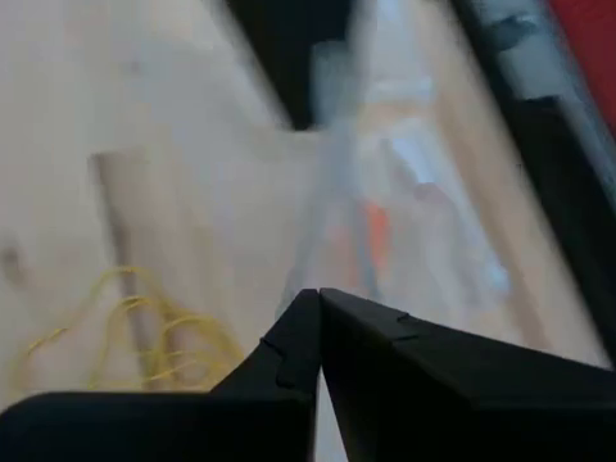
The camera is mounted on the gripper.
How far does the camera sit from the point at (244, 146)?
About 28.6 centimetres
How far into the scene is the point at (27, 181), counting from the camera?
About 22.2 centimetres
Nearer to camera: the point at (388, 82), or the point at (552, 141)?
The point at (388, 82)
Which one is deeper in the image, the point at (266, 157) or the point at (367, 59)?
The point at (367, 59)
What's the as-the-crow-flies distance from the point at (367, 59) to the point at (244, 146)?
About 14.8 centimetres
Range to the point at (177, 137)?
About 26.7 centimetres
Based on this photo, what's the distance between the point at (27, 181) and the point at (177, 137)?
About 9.2 centimetres
